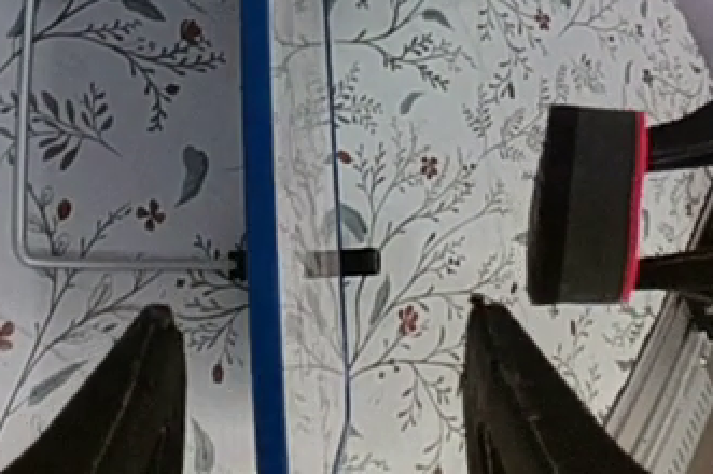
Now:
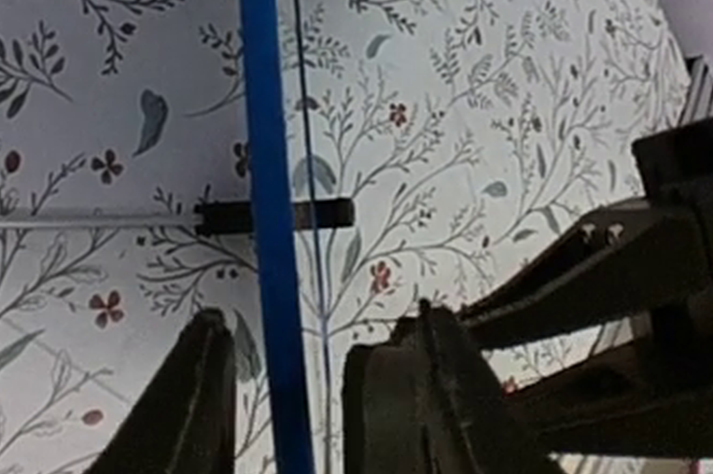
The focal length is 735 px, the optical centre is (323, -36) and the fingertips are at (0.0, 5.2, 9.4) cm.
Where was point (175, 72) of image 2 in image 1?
[216, 129]
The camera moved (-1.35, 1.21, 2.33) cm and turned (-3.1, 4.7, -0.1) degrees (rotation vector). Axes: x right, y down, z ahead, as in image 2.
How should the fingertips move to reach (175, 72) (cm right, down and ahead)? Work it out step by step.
Match in image 1: (216, 129)
Lens distortion: small
Without the rotation = (216, 129) rotated by (3.1, -4.7, 0.1) degrees = (155, 90)
Shift in x = 155 - 175 = -20 px
Pixels from centre = 155 - 323 = -168 px
Depth = (focal length * move right - pixels from centre * move ahead) / shift = (735 * (-1.35) - (-168) * 2.33) / (-20) = (-992.25 - (-391.44)) / (-20) = -600.81 / (-20) = 30.0 cm
Right of the camera ≈ -6.2 cm
Down from the camera ≈ 4.5 cm
From the fingertips = (right, down, depth) - fingertips = (-6.2, 4.5, 30.0) - (0.0, 5.2, 9.4) = (-6.2, -0.7, 20.6) cm
Is that point where the fingertips would close? no
